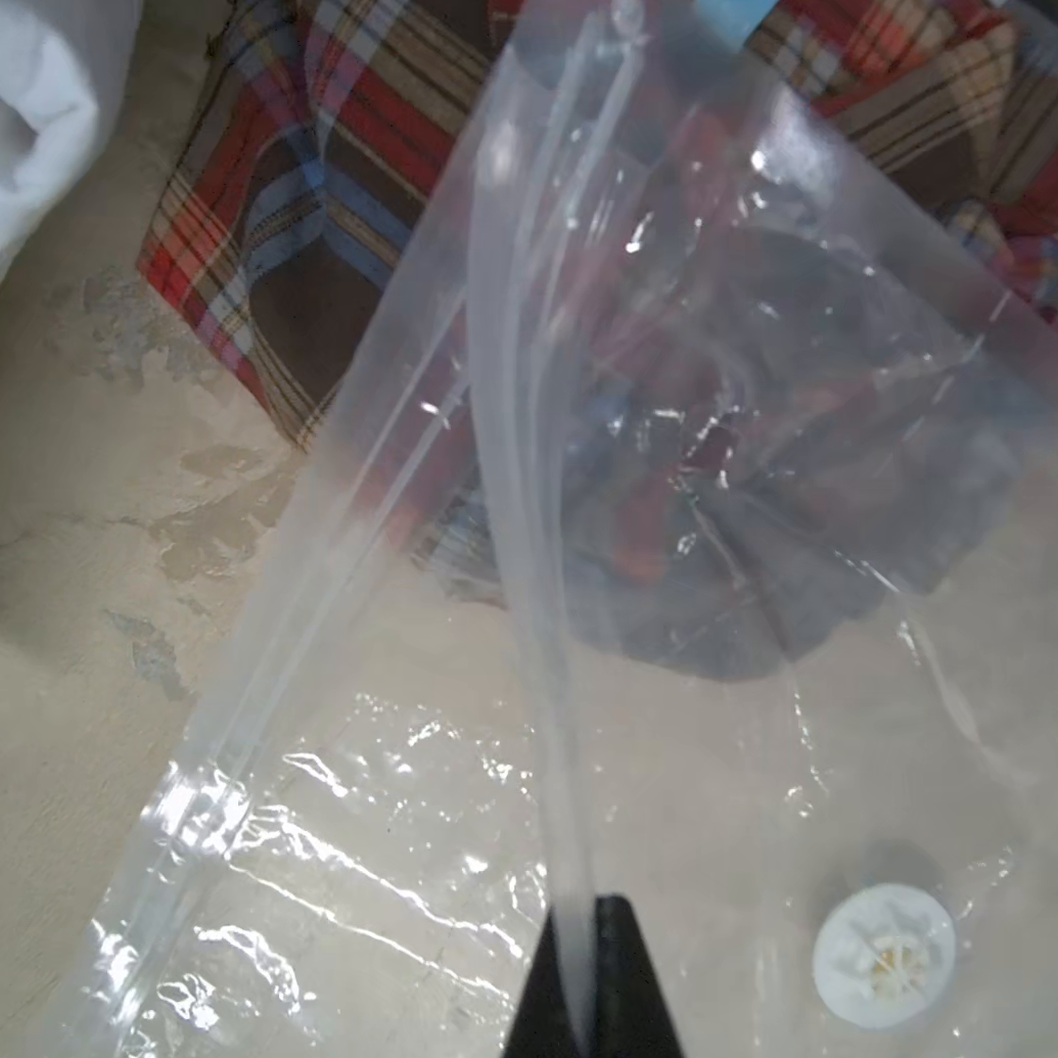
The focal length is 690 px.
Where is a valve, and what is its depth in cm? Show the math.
Pixel: (884, 956)
Opposite edges: (820, 999), (947, 912)
Apparent size = sqrt((947 - 820)^2 + (999 - 912)^2) = 154 px
Real size: about 5.9 cm
Depth = focal length * real size / apparent size = 690 * 5.9 / 154 = 26.4 cm
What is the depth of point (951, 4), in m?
0.217
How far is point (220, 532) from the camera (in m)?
0.267
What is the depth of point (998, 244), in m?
0.219
